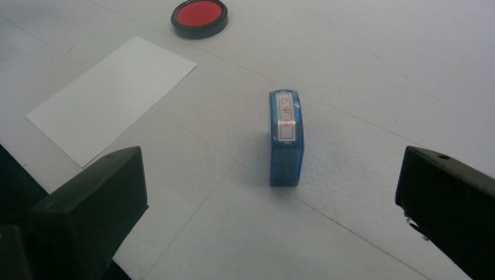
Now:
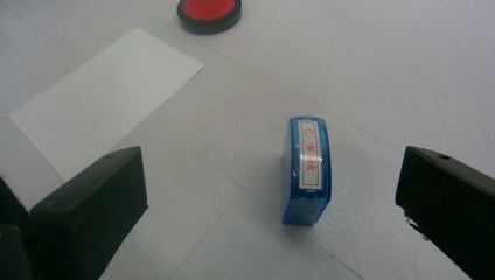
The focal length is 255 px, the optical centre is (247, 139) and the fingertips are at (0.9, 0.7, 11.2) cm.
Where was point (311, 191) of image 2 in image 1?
[287, 143]
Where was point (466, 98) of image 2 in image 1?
[423, 77]
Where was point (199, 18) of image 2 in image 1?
[190, 24]
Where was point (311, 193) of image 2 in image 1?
[287, 144]
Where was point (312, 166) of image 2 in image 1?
[287, 124]
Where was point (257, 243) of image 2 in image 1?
[249, 203]
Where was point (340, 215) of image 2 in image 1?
[319, 176]
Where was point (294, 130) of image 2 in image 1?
[273, 100]
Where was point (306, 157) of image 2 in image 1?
[282, 117]
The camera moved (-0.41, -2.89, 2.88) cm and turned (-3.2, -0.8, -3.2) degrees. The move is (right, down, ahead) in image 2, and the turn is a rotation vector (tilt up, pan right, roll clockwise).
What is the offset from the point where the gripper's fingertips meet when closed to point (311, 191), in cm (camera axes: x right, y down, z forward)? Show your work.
Same point in image 1: (287, 143)
Lens distortion: small
With the camera's turn undone = (287, 143) rotated by (3.2, 0.8, 3.2) degrees = (291, 131)
Disparity in y = 131 - 191 = -60 px
Pixels from centre = 131 - 139 = -8 px
Depth = (focal length * move down - pixels from centre * move ahead) / disparity = (255 * (-2.89) - (-8) * 2.88) / (-60) = (-736.95 - (-23.04)) / (-60) = -713.91 / (-60) = 11.9 cm
Right of the camera = (x - centre x) * depth / focal length = (311 - 247) * 11.9 / 255 = 3.0 cm
Down from the camera = (y - centre y) * depth / focal length = (191 - 139) * 11.9 / 255 = 2.4 cm
From the fingertips = (right, down, depth) - fingertips = (3.0, 2.4, 11.9) - (0.9, 0.7, 11.2) = (2.1, 1.7, 0.7) cm
Between the fingers? no
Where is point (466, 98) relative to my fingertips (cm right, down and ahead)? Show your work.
Same point in image 1: (423, 77)
Lens distortion: small
With the camera's turn undone = (423, 77) rotated by (3.2, 0.8, 3.2) degrees = (435, 71)
Disparity in x = 435 - 466 = -31 px
Pixels from centre = 435 - 247 = 188 px
Depth = (focal length * move right - pixels from centre * move ahead) / disparity = (255 * (-0.41) - 188 * 2.88) / (-31) = (-104.55 - 541.44) / (-31) = -645.99 / (-31) = 20.8 cm
Right of the camera ≈ 18.1 cm
Down from the camera ≈ -3.4 cm
From the fingertips = (right, down, depth) - fingertips = (18.1, -3.4, 20.8) - (0.9, 0.7, 11.2) = (17.2, -4.1, 9.6) cm
Between the fingers? no
